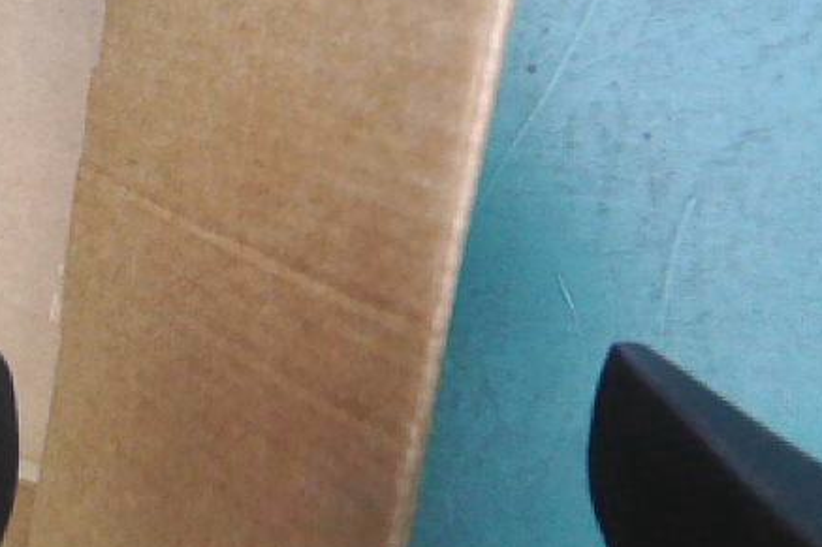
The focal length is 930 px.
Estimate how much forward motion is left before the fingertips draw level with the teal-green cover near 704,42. I'd say 11 centimetres.
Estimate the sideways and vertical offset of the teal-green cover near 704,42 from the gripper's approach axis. Aligning the claw with the teal-green cover near 704,42 in the gripper's frame takes 10 centimetres to the right and 2 centimetres up.
